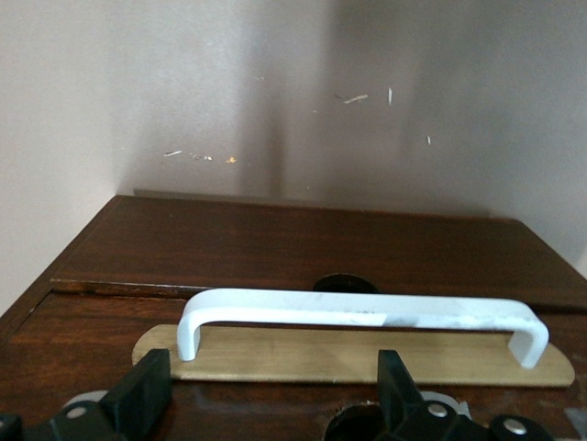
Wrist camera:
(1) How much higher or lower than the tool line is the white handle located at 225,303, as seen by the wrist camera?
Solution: Up: 3.2cm
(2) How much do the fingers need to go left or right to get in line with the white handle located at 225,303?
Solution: Left: 1.8cm
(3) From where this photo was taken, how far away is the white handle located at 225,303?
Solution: Approx. 14.2cm
